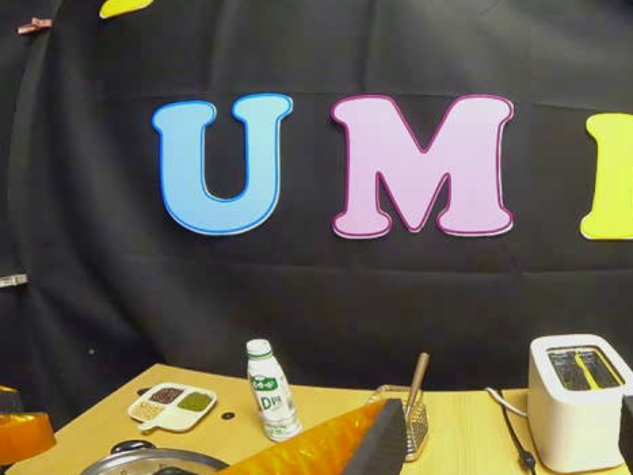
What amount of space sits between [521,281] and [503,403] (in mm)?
316

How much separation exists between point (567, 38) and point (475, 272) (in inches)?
25.31

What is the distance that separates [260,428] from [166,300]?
1.431 ft

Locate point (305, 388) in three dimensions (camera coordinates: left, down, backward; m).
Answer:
(0.048, 0.351, -0.881)

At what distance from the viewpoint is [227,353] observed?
1026 mm

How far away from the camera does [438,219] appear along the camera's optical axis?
879 mm

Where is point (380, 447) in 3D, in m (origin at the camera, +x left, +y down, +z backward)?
(-0.013, 0.071, -0.119)

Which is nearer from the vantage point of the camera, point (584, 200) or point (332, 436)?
point (332, 436)

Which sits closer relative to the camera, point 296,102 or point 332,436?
point 332,436

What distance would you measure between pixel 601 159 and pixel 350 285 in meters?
0.64

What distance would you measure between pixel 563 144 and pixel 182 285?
0.94 meters

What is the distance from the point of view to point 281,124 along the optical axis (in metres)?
0.92

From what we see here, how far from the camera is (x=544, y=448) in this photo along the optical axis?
1.569ft

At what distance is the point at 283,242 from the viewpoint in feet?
3.14

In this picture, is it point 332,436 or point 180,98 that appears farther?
point 180,98

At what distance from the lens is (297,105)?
91.0 cm

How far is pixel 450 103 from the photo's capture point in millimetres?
842

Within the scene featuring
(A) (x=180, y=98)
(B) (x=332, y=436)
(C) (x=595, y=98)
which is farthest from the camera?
(A) (x=180, y=98)

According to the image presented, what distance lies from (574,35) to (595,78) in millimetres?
128

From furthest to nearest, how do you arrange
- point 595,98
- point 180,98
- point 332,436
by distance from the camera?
point 180,98 → point 595,98 → point 332,436

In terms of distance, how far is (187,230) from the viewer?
0.99 metres

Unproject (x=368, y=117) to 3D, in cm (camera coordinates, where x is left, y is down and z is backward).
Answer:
(-9.7, -28.0, -88.1)

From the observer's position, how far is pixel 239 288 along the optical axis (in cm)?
99.6
